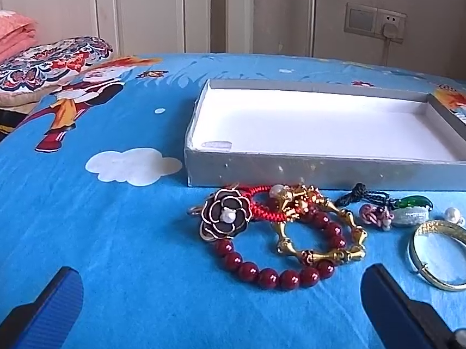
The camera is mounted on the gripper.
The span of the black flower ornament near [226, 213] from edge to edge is 31 mm.
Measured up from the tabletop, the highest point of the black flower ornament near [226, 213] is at 34 mm.
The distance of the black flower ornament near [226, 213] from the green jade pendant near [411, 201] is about 149 mm.
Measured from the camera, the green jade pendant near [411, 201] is 231 mm away.
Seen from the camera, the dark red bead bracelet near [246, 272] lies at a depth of 182 mm.
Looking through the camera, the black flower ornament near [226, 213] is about 194 mm away.
